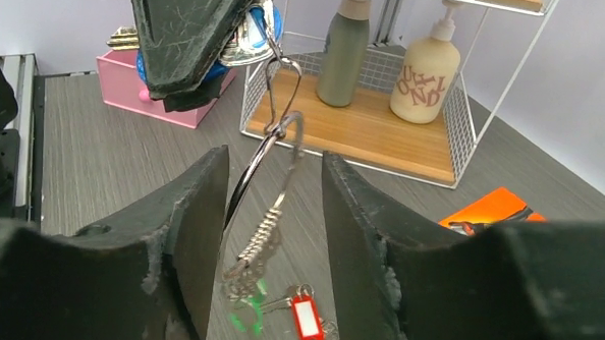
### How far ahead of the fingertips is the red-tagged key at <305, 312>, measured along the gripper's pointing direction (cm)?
About 1.0 centimeters.

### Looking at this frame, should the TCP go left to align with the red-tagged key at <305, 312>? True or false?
False.

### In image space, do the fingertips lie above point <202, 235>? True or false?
True.

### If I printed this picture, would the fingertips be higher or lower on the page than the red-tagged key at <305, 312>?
Higher.

